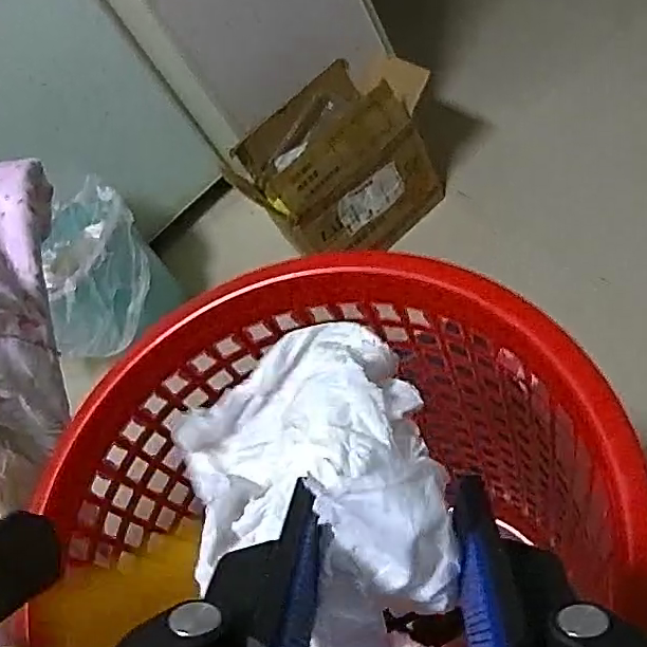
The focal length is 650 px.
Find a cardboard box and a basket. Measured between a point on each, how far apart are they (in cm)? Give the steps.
Cardboard box: pixel (339, 169), depth ≈ 97.7 cm
Basket: pixel (521, 412), depth ≈ 20.6 cm
Difference in the image plane ≈ 31.0 cm
Depth difference = 97.7 - 20.6 = 77.1 cm
Straight-line distance = sqrt(difference in the image plane^2 + depth difference^2) = sqrt(31.0^2 + 77.1^2) = 83.1 cm
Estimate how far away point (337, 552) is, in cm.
11.6
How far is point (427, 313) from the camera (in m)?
0.207
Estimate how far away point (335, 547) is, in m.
0.116
